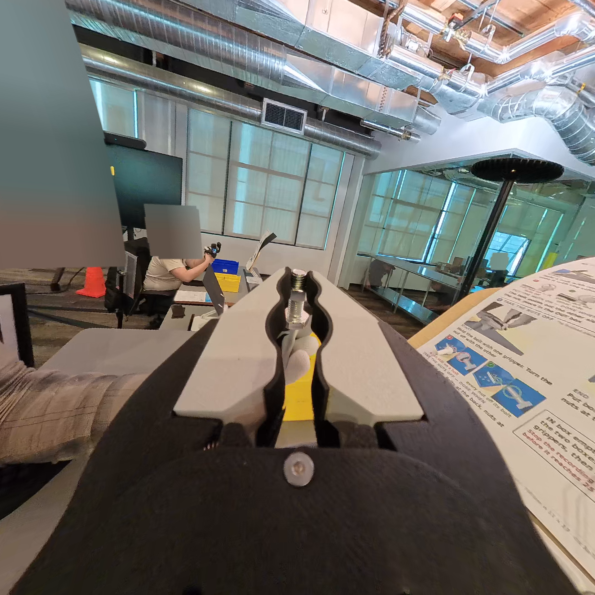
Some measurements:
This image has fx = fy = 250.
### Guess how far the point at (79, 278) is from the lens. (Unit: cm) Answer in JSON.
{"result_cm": 370.3}

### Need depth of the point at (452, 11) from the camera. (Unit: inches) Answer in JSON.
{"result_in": 89.6}

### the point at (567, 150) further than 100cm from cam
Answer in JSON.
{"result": true}

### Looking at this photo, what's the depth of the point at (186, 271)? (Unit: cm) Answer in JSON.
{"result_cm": 223.4}

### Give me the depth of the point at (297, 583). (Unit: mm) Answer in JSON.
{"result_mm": 37}

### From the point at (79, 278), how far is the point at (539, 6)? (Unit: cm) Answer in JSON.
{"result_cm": 594.1}

